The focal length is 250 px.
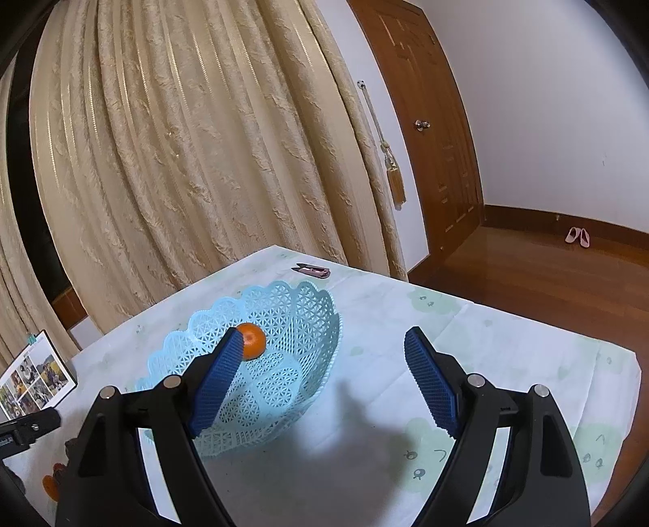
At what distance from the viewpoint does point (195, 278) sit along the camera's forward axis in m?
0.747

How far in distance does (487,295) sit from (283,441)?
1445 millimetres

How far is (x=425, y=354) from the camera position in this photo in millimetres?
88

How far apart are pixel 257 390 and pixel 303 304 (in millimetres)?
100

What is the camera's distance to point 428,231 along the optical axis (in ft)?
4.783

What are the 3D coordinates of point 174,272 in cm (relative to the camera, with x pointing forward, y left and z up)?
(62.4, 42.1, -1.7)

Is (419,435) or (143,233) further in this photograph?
(143,233)

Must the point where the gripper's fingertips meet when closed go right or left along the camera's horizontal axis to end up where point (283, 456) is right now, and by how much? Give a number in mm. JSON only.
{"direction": "left", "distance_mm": 29}

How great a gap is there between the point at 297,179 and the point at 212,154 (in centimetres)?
30.6

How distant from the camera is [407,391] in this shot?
16.4 cm

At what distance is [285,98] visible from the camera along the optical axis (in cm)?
70.6

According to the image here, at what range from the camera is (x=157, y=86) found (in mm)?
471

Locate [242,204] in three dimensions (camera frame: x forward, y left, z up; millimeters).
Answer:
(800, 268, 209)

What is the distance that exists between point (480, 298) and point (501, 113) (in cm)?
152.7

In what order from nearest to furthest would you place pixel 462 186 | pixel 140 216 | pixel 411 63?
pixel 140 216, pixel 411 63, pixel 462 186

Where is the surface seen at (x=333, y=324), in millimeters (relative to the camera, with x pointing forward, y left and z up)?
(203, -9, -48)

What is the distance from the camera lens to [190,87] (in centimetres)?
59.1

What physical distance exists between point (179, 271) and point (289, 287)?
20.24 inches

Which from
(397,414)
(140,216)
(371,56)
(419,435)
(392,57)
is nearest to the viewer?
(419,435)

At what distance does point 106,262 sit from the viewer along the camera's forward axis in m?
0.542

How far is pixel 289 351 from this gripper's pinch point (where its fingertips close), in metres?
0.135

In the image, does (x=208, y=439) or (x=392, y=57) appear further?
(x=392, y=57)

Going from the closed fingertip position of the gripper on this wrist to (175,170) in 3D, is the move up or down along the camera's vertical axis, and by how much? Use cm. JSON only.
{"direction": "up", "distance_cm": 32.6}

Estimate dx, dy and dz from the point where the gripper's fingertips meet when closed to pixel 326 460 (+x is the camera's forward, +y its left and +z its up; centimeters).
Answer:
(0.2, -0.2, -9.6)

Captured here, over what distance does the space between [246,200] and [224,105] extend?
0.348m

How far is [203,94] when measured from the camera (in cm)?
62.4
